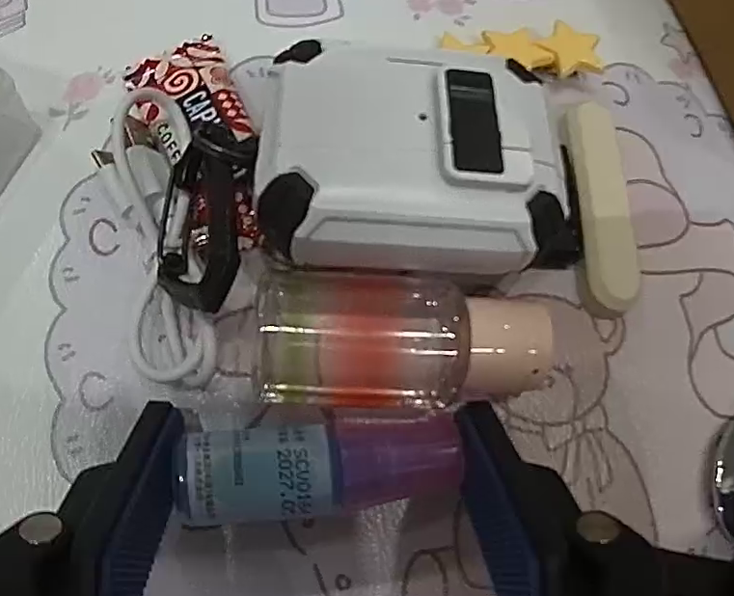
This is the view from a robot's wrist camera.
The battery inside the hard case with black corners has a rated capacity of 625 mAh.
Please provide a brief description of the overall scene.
Several small items are gathered closely together on a light surface decorated with line drawings. They include a hard case, bottles, a looped cable and a wrapped item in patterned packaging. The jaws of a gripper are visible at the lower edge of the view.
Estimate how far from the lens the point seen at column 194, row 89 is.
The range from the camera to the point seen at column 194, row 89 is 14.2 cm.
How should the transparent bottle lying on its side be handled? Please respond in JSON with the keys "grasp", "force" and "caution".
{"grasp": "across the sides of the bottle body", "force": "gentle but secure", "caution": "The smooth, rounded surface may slip or roll."}
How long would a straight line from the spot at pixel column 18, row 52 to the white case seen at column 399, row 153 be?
The direct distance between the spot at pixel column 18, row 52 and the white case seen at column 399, row 153 works out to 13.1 cm.
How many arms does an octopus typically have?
An octopus typically has eight arms.
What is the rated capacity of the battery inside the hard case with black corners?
625 mAh
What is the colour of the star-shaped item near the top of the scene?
The star-shaped item is yellow.
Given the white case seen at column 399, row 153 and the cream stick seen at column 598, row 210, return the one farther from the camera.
Checking the white case seen at column 399, row 153 against the cream stick seen at column 598, row 210, the farther from the camera turns out to be the cream stick.
